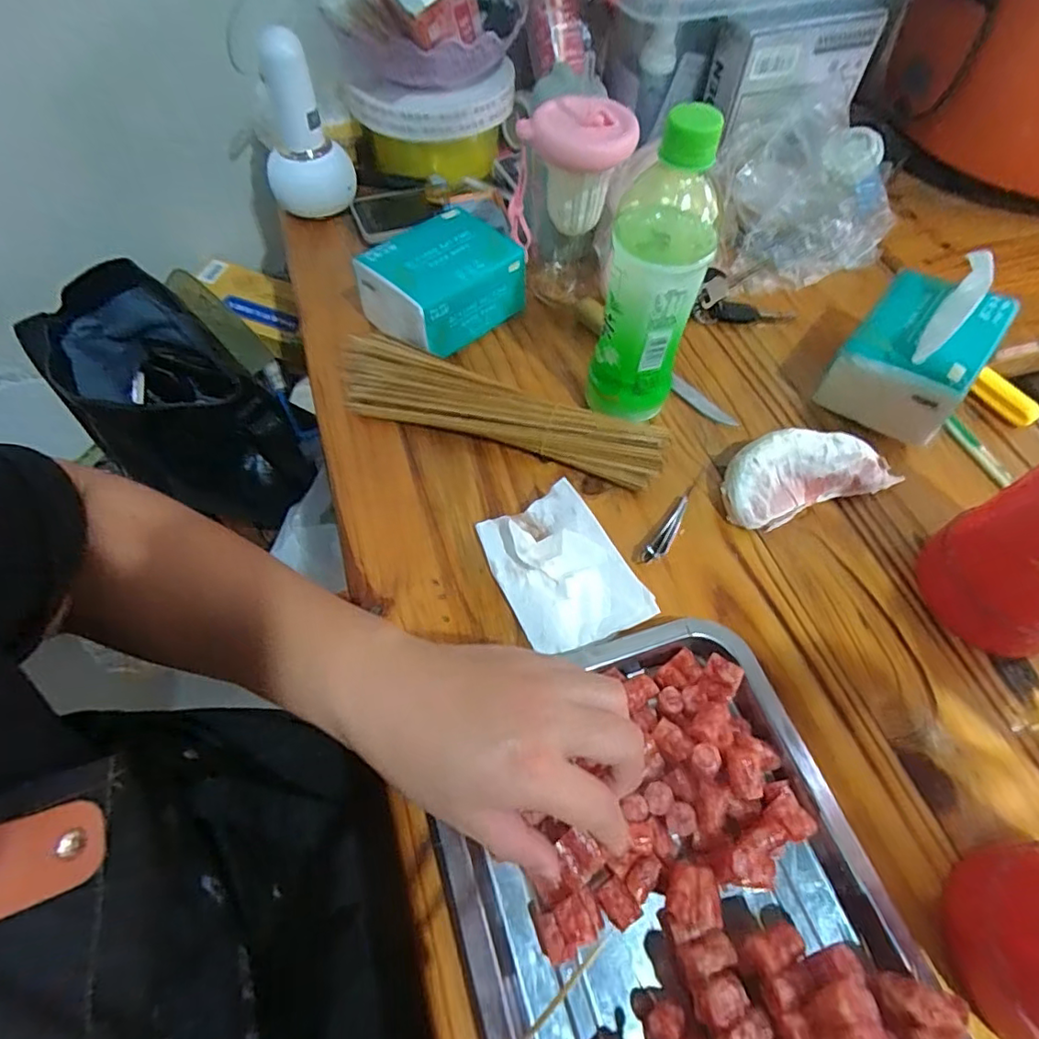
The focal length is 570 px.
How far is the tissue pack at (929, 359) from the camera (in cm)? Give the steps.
Endpoints: (988, 250), (856, 424)
Physical size ≈ 17.4 cm
Apparent size = sqrt((988 - 856)^2 + (424 - 250)^2) = 218 px
Distance = focal length * physical size / apparent size = 570 * 17.4 / 218 = 45.5 cm
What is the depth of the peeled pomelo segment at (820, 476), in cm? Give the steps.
Endpoints: (726, 516), (885, 460)
Physical size ≈ 12.6 cm
Apparent size = sqrt((885 - 726)^2 + (516 - 460)^2) = 169 px
Distance = focal length * physical size / apparent size = 570 * 12.6 / 169 = 42.5 cm
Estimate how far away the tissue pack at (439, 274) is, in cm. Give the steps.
Endpoints: (371, 324), (520, 244)
Physical size ≈ 15.0 cm
Apparent size = sqrt((520 - 371)^2 + (324 - 244)^2) = 169 px
Distance = focal length * physical size / apparent size = 570 * 15.0 / 169 = 50.6 cm
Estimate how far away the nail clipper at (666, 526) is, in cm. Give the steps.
Endpoints: (688, 498), (641, 562)
Physical size ≈ 5.7 cm
Apparent size = sqrt((688 - 641)^2 + (562 - 498)^2) = 79 px
Distance = focal length * physical size / apparent size = 570 * 5.7 / 79 = 41.1 cm
